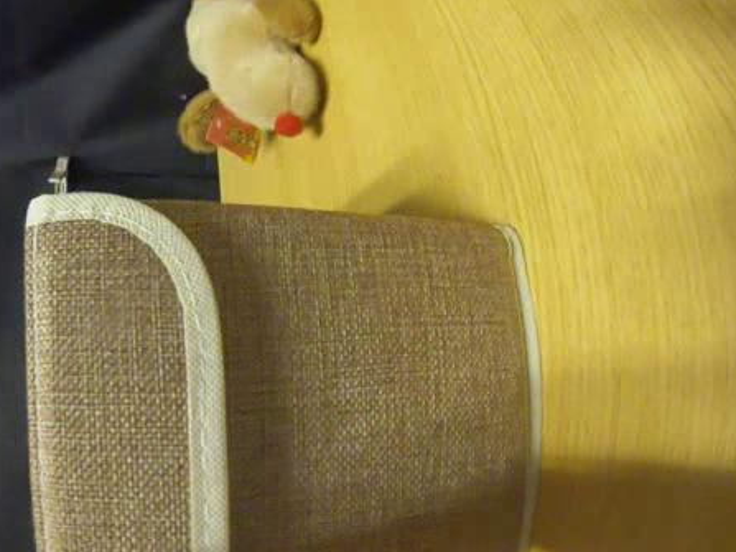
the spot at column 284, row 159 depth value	469 mm
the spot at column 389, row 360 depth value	167 mm
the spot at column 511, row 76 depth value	213 mm
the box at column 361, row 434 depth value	154 mm
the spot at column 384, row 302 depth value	171 mm
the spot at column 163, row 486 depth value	118 mm
